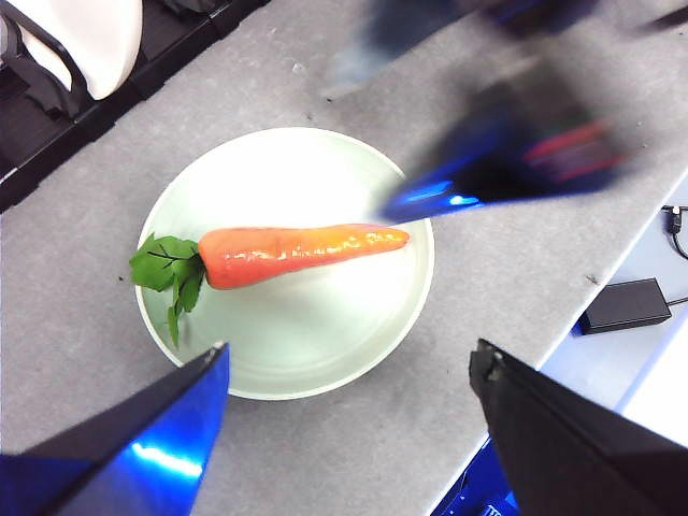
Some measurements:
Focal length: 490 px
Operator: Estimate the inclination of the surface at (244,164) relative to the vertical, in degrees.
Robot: Roughly 48 deg.
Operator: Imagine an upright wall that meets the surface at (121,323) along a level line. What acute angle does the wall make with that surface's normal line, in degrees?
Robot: Roughly 0 deg.
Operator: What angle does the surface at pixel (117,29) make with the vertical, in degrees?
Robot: Roughly 30 deg.
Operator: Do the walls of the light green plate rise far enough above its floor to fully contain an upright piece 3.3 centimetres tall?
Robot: No.
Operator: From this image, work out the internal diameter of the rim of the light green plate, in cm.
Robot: Roughly 19.3 centimetres.
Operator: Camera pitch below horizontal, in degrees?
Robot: Roughly 65 deg.
